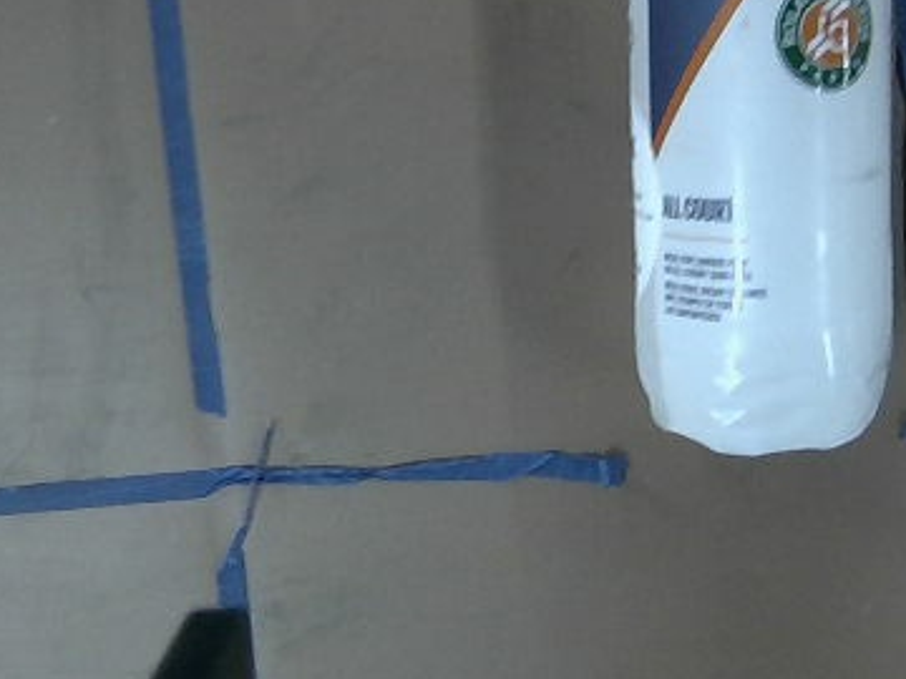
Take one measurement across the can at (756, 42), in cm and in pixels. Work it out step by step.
Actual size ≈ 7.0 cm
Edges: (632, 44), (891, 41)
Apparent size = √((891 − 632)² + (44 − 41)²) = 259 px
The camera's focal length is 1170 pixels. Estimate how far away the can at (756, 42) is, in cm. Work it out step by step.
Distance = focal length × actual size / apparent size = 1170 × 7.0 / 259 = 31.6 cm
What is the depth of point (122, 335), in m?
0.387
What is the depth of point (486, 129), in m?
0.379
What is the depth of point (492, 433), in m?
0.392
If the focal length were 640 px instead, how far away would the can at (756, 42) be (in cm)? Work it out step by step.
Distance = focal length × actual size / apparent size = 640 × 7.0 / 259 = 17.3 cm
